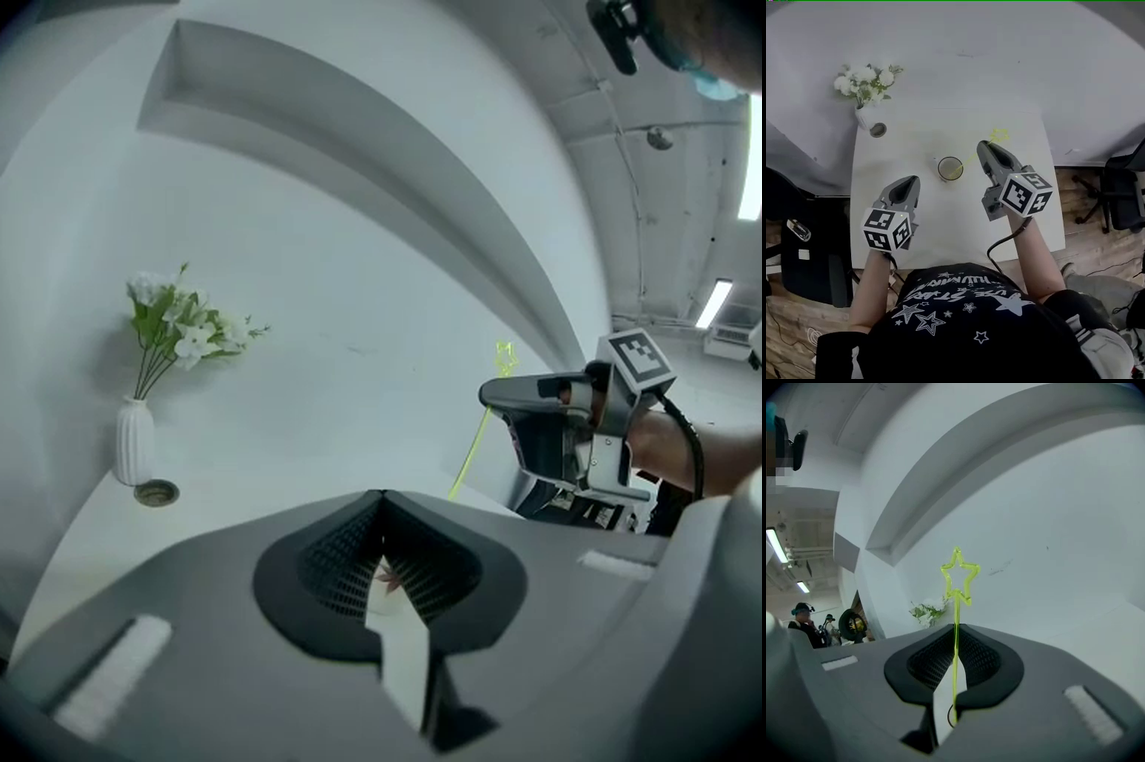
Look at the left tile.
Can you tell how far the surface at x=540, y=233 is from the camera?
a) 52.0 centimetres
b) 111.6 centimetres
a
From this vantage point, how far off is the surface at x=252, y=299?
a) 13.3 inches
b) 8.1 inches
a
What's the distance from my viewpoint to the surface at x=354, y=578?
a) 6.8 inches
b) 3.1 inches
b
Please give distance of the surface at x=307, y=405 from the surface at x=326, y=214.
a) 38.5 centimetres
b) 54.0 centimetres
a
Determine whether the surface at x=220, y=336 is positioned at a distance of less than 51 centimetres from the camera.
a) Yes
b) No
a
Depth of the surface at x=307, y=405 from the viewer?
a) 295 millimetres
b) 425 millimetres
b
